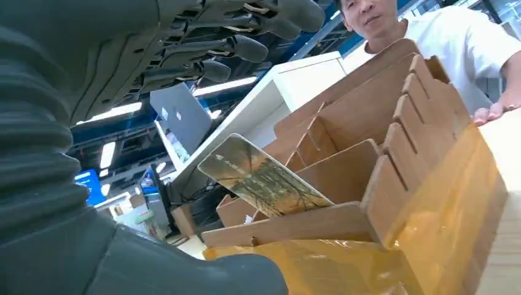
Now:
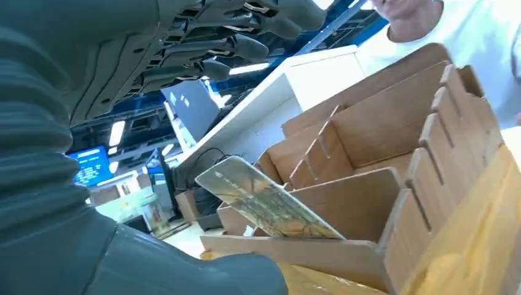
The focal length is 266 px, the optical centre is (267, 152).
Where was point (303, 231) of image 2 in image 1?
[298, 205]
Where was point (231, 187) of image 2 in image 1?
[231, 169]
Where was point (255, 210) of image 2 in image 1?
[253, 191]
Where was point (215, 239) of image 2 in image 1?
[216, 232]
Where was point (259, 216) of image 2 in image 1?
[258, 197]
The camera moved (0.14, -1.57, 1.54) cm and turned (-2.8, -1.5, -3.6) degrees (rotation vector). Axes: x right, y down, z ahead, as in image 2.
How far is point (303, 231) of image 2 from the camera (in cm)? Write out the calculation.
In image 1: (298, 205)
Lens distortion: small
Without the rotation = (298, 205) rotated by (2.8, 1.5, 3.6) degrees = (302, 194)
Shift in y = 194 − 231 = -37 px
Pixels from centre = 194 − 152 = 42 px
Depth = (focal length × move down − pixels from centre × move ahead) / shift = (266 × (-1.57) − 42 × 1.54) / (-37) = (-417.62 − 64.68) / (-37) = -482.3 / (-37) = 13.0 cm
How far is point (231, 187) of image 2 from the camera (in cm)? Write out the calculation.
In image 1: (231, 169)
Lens distortion: small
Without the rotation = (231, 169) rotated by (2.8, 1.5, 3.6) degrees = (238, 154)
Shift in y = 154 − 187 = -33 px
Pixels from centre = 154 − 152 = 2 px
Depth = (focal length × move down − pixels from centre × move ahead) / shift = (266 × (-1.57) − 2 × 1.54) / (-33) = (-417.62 − 3.08) / (-33) = -420.7 / (-33) = 12.7 cm
